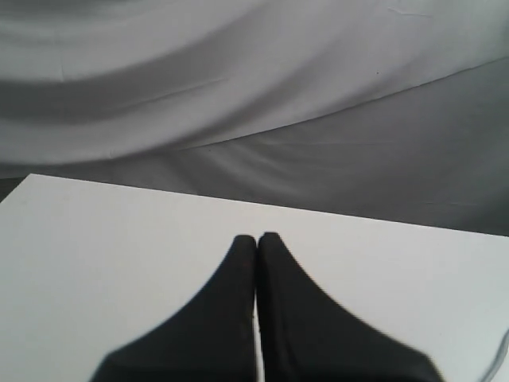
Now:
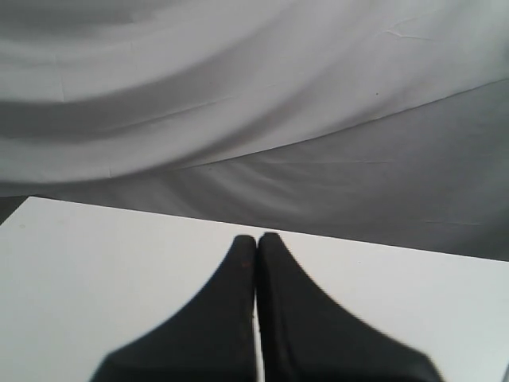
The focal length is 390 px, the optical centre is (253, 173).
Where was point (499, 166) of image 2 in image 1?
[499, 146]
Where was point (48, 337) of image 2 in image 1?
[51, 310]
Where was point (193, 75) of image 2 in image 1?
[192, 54]
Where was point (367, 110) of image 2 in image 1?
[368, 89]
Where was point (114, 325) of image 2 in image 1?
[116, 298]
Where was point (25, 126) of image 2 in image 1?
[24, 107]
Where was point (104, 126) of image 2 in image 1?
[103, 106]
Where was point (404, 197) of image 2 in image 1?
[403, 178]
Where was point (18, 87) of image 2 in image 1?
[16, 66]
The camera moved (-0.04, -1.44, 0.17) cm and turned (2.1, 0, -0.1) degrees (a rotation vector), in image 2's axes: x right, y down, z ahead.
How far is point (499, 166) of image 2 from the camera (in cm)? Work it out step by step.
In image 1: (499, 146)
Lens distortion: small
Without the rotation = (499, 146) rotated by (-2.1, 0, 0.1) degrees = (499, 161)
Shift in y = 161 − 166 = -5 px, too small to triangulate
Depth by eye ≈ 120.4 cm
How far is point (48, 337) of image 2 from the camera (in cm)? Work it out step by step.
In image 1: (51, 310)
Lens distortion: small
Without the rotation = (51, 310) rotated by (-2.1, 0, 0.1) degrees = (48, 326)
Shift in y = 326 − 337 = -11 px
Pixels from centre = 326 − 173 = 153 px
Depth = (focal length × move down − pixels from centre × move ahead) ÷ shift = (390 × (-1.44) − 153 × 0.17) ÷ (-11) = (-561.6 − 26.01) ÷ (-11) = -587.61 ÷ (-11) = 53.4 cm
